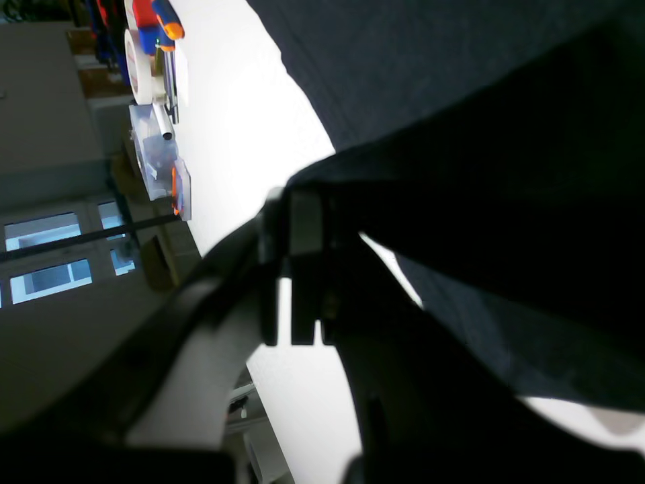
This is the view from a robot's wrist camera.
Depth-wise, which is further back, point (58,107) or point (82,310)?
point (58,107)
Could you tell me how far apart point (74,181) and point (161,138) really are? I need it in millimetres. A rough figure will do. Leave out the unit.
2469
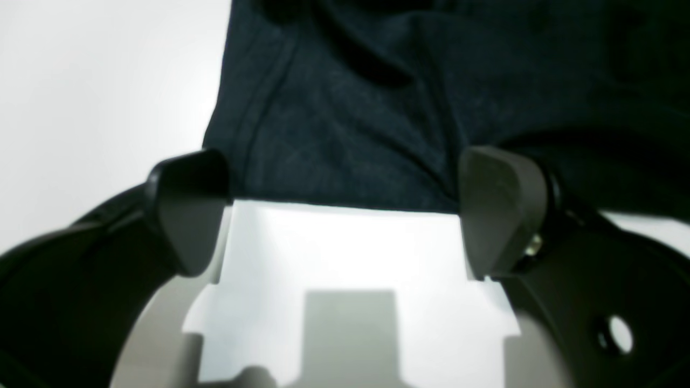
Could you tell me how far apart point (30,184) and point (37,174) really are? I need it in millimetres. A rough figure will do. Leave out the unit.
5
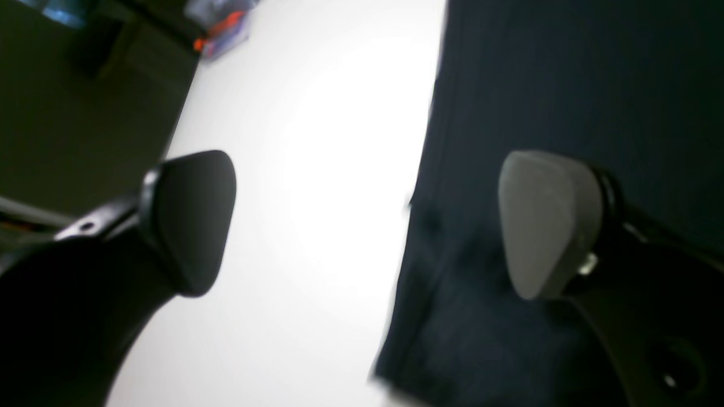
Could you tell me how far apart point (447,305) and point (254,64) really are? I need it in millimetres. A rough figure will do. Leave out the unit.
508
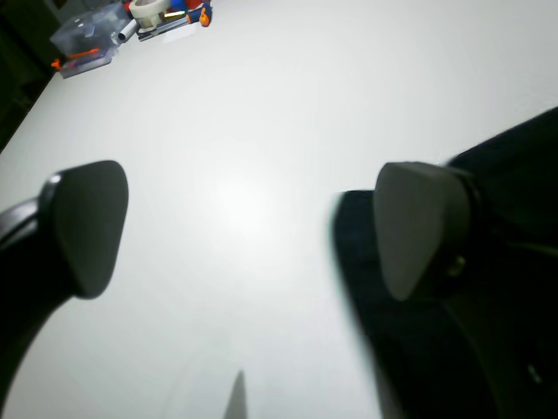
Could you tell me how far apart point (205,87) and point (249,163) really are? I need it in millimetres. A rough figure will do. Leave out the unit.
225
